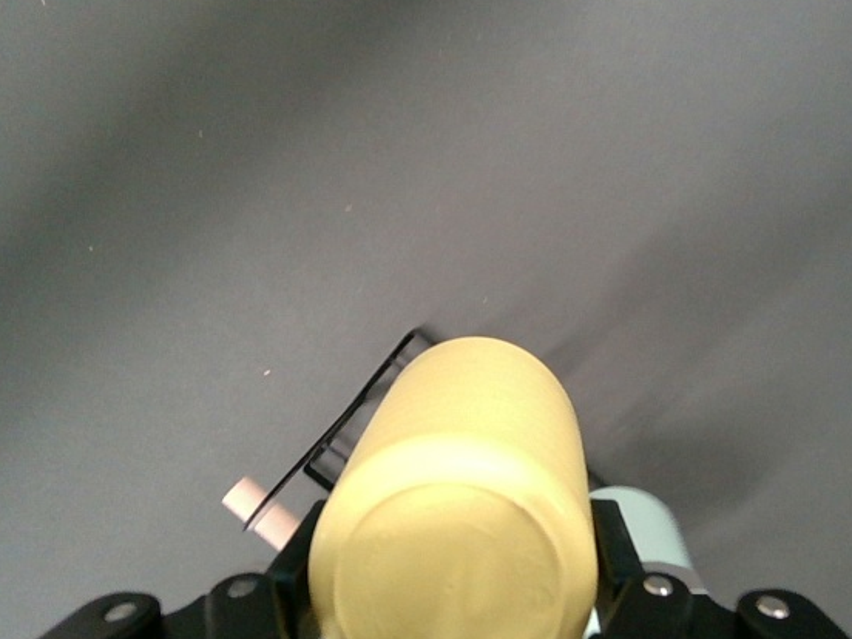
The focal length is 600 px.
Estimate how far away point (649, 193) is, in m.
0.396
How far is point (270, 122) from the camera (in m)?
0.398
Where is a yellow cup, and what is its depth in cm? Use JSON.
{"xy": [453, 550], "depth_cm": 11.5}
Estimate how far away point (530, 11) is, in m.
0.382
